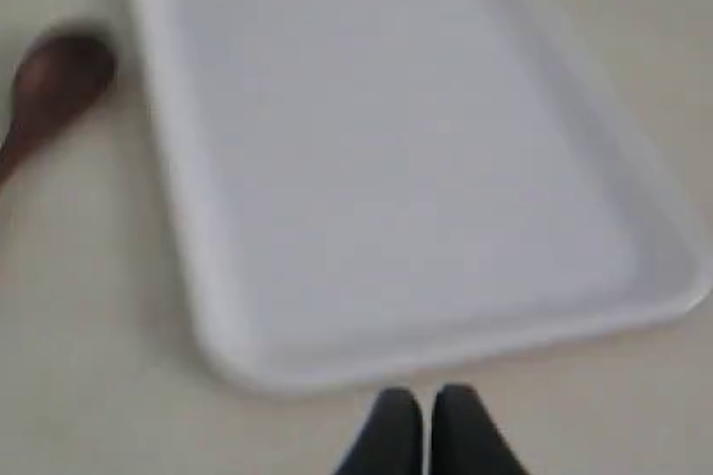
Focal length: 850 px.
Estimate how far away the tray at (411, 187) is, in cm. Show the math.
Physical size ~ 19.5 cm
Edge pixels: (167, 184), (606, 96)
Size in pixels = sqrt((606 - 167)**2 + (184 - 96)**2) = 448 px
Distance = focal length * physical size / size in pixels = 850 * 19.5 / 448 = 37.0 cm
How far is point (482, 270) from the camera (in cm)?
32.1
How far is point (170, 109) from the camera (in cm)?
35.6
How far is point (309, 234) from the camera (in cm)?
32.3
